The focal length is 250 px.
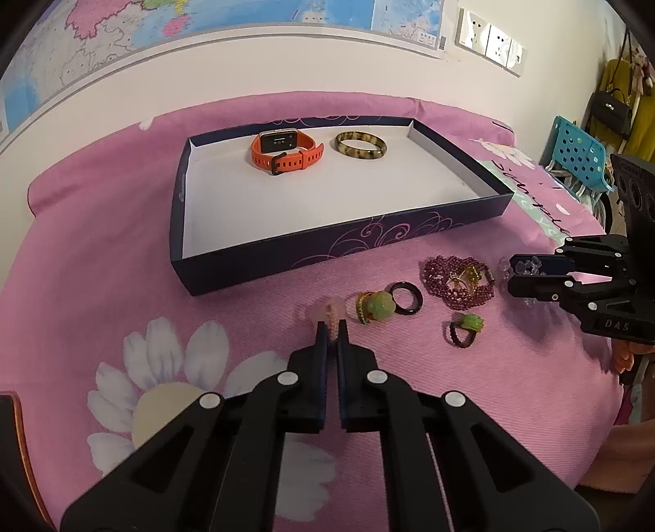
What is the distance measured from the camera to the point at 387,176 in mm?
238

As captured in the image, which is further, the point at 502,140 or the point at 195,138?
the point at 502,140

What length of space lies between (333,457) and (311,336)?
0.065 meters

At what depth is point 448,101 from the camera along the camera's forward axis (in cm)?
38.7

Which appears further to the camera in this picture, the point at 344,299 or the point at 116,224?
the point at 116,224

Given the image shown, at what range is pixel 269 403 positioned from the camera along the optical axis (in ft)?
0.218

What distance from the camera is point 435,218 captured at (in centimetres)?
17.4

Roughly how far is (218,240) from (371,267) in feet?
0.349

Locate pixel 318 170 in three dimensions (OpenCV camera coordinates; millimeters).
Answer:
(-11, -90, 231)

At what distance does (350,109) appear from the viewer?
1.096ft

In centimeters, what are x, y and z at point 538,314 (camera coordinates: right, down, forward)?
(16.8, 4.0, 14.8)

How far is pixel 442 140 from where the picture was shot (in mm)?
273

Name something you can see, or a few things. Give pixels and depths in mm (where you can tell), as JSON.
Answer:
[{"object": "dark blue shallow box", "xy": [328, 255], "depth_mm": 158}, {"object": "orange smartwatch", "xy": [287, 152]}, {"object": "pale pink ring", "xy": [330, 312]}, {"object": "mottled brown bangle", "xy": [360, 145]}]

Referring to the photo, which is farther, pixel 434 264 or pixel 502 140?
pixel 502 140

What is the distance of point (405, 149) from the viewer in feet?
0.951

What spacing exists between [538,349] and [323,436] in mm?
159

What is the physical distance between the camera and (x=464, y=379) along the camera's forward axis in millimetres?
117

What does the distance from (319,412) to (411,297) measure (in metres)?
0.102
